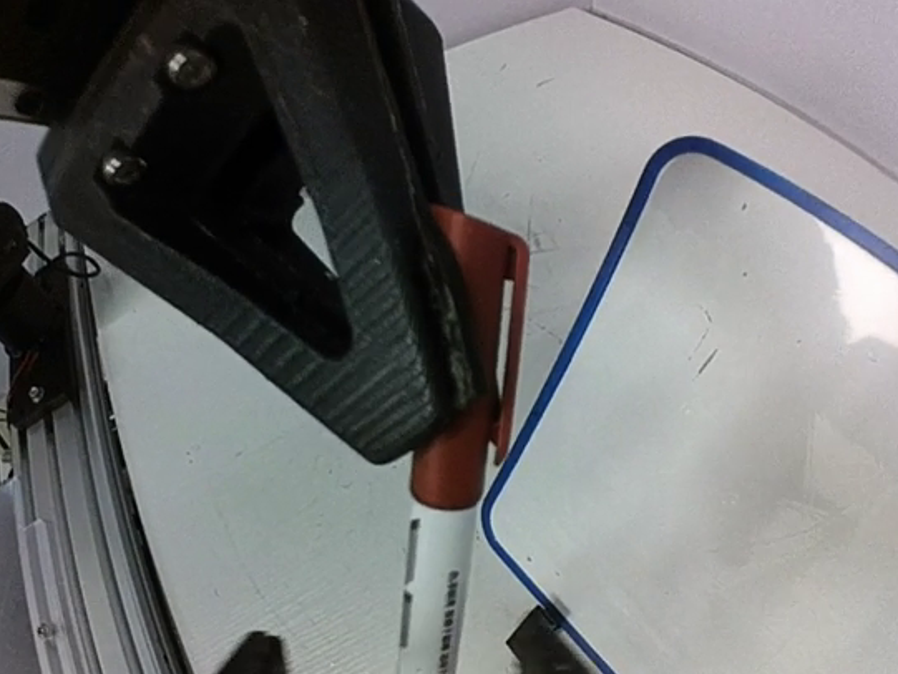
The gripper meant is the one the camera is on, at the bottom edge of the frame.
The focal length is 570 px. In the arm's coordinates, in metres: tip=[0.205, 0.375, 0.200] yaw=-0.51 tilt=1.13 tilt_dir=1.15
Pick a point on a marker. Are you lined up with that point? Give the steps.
Marker: at (493, 256)
Going straight down, the gripper lands at: (409, 657)
Offset right in the picture ~ 0.022 m
Offset up in the picture ~ 0.043 m
Picture right, in the arm's axes = (cos(yaw), sin(yaw)) = (cos(-0.51), sin(-0.51)) = (0.873, -0.488)
Picture up, in the arm's axes = (-sin(yaw), cos(yaw)) = (0.488, 0.873)
Move = offset right * picture right + offset up * picture up = 0.022 * (0.873, -0.488) + 0.043 * (0.488, 0.873) = (0.040, 0.027) m
Target = tip + move = (0.205, 0.375) + (0.040, 0.027) = (0.245, 0.402) m
Length of the move = sqrt(0.040**2 + 0.027**2) = 0.048 m
Lined up (within 0.02 m)? 0.048 >= 0.02, so no
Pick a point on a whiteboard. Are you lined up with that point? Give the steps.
Whiteboard: at (714, 493)
Going straight down, the gripper lands at: (409, 657)
Offset right in the picture ~ 0.096 m
Offset up in the picture ~ 0.057 m
Picture right, in the arm's axes = (cos(yaw), sin(yaw)) = (cos(-0.51), sin(-0.51)) = (0.873, -0.488)
Picture up, in the arm's axes = (-sin(yaw), cos(yaw)) = (0.488, 0.873)
Move = offset right * picture right + offset up * picture up = 0.096 * (0.873, -0.488) + 0.057 * (0.488, 0.873) = (0.112, 0.003) m
Target = tip + move = (0.205, 0.375) + (0.112, 0.003) = (0.317, 0.378) m
Length of the move = sqrt(0.112**2 + 0.003**2) = 0.112 m
Lined up (within 0.02 m)? 0.112 >= 0.02, so no
